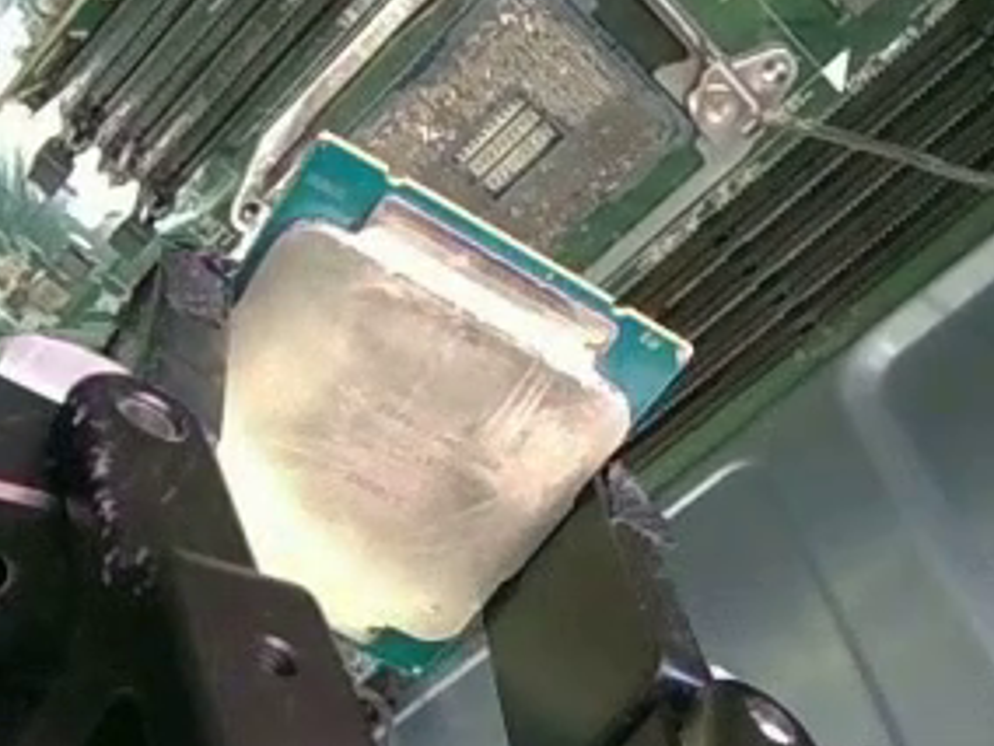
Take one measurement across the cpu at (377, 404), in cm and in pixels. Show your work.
Real size ≈ 4.2 cm
Opposite edges: (229, 316), (562, 515)
Apparent size = √((562 − 229)² + (515 − 316)²) = 388 px
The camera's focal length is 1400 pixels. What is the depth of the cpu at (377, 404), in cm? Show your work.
Distance from the camera = focal length × real size / apparent size = 1400 × 4.2 / 388 = 15.2 cm
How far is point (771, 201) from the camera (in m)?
0.290
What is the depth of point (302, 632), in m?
0.090
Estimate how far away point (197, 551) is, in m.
0.097
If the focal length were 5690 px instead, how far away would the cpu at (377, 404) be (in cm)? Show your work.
Distance from the camera = focal length × real size / apparent size = 5690 × 4.2 / 388 = 61.6 cm
